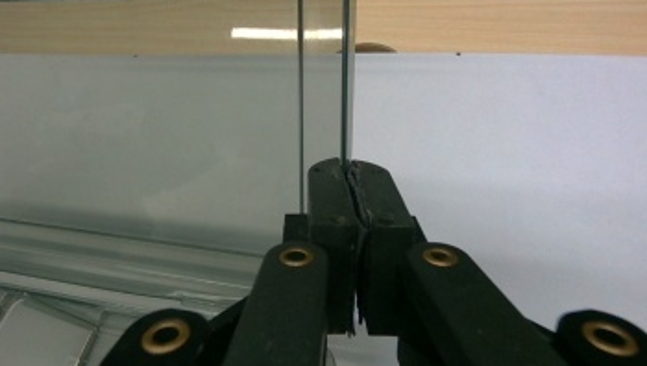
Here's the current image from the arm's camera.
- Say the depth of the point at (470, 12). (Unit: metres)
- Around 0.272m.
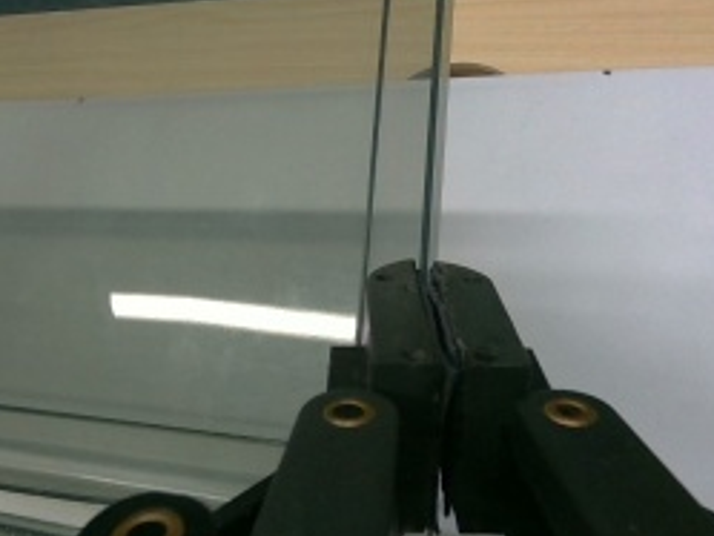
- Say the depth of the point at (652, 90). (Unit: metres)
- Around 0.188m.
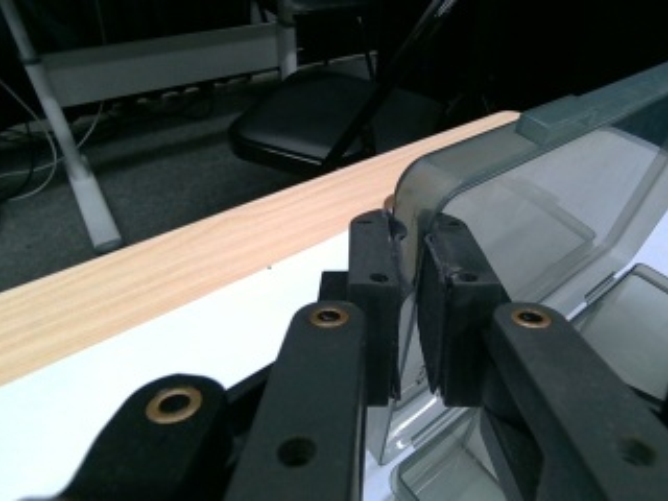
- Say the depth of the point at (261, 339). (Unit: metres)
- Around 0.267m.
